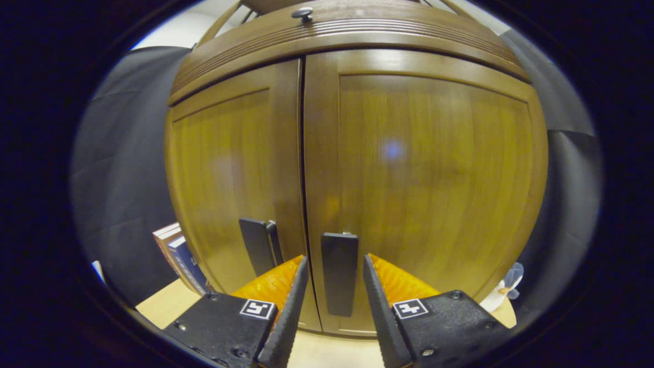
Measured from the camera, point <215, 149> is 7.3 inches away.
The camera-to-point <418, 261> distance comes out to 6.2 inches.
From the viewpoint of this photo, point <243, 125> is 6.6 inches away.
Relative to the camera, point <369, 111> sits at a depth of 5.4 inches.
